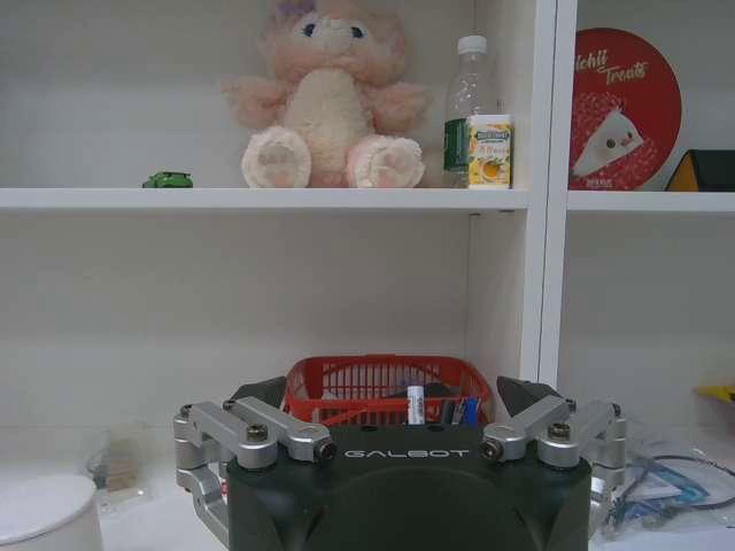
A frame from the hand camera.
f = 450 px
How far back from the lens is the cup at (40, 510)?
0.345 m.
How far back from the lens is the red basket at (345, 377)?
0.687 m.
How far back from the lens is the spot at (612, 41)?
0.572 m.
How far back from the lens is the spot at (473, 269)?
0.647 m.
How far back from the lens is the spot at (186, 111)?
0.649 m.
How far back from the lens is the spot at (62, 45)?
0.636 m.
